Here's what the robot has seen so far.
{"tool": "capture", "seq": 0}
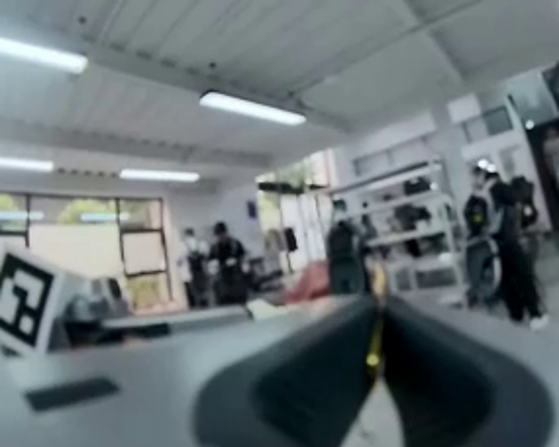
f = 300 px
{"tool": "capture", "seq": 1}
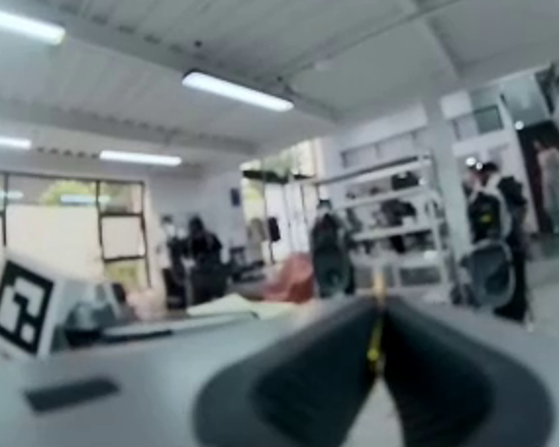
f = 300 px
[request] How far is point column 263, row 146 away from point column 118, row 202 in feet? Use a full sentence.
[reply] The estimated distance from point column 118, row 202 to point column 263, row 146 is 10.7 ft.
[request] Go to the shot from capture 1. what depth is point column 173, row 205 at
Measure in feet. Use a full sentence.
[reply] The distance from the camera to point column 173, row 205 is 21.9 ft.
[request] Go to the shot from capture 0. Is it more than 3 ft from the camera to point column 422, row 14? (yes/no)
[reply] Yes
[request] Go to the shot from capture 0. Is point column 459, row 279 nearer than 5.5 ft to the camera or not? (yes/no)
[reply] No
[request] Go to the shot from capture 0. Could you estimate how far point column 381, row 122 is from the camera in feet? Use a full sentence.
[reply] Point column 381, row 122 sits 13.1 ft from the camera.
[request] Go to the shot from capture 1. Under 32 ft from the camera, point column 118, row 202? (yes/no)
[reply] Yes
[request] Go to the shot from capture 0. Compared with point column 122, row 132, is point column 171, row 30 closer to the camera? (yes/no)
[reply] Yes
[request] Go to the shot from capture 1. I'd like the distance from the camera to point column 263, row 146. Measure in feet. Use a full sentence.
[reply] Seen from the camera, point column 263, row 146 lies at a depth of 18.1 ft.
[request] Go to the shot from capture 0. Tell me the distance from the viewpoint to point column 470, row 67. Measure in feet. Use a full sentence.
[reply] The distance from the camera to point column 470, row 67 is 9.2 ft.
